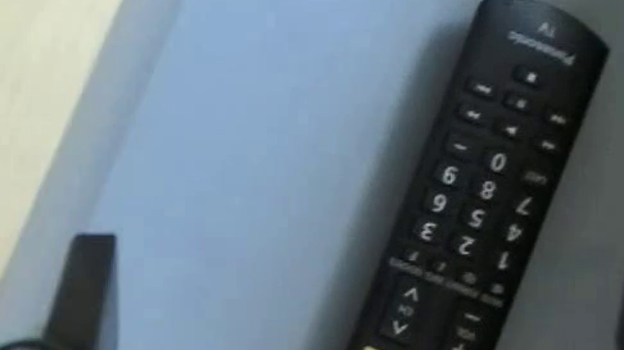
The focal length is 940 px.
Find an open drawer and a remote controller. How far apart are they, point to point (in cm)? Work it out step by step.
Open drawer: pixel (31, 26), depth ≈ 16.6 cm
Remote controller: pixel (455, 231), depth ≈ 33.0 cm
Gap across the image ≈ 12.9 cm
Depth gap = 33.0 - 16.6 = 16.4 cm
Straight-line distance = √(gap across the image² + depth gap²) = √(12.9² + 16.4²) = 20.9 cm
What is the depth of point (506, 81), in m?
0.332
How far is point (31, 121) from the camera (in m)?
0.166
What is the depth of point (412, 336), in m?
0.327
